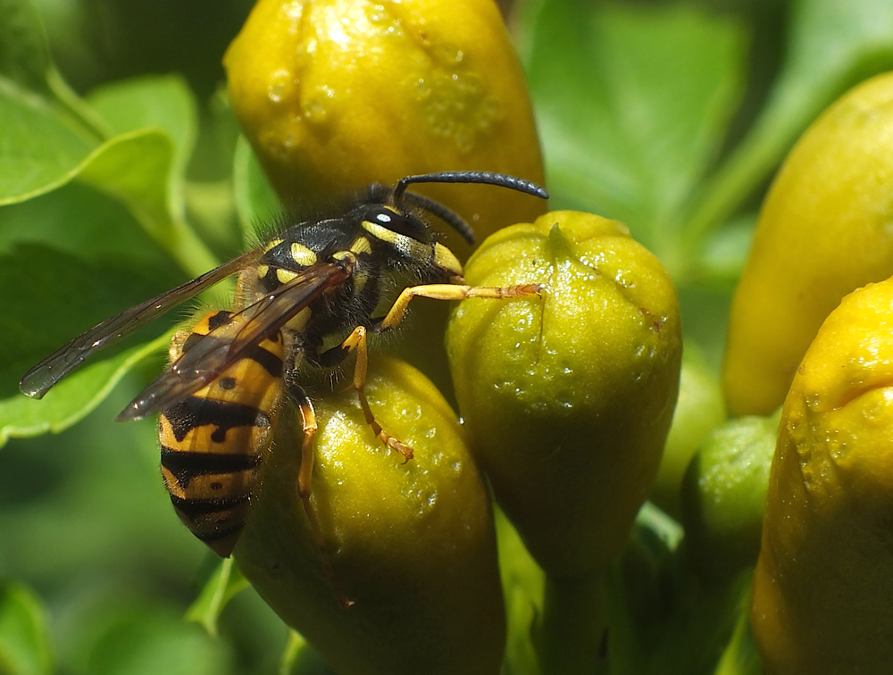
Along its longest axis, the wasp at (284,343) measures 13 millimetres.
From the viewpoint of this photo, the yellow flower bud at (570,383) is 44 millimetres away.
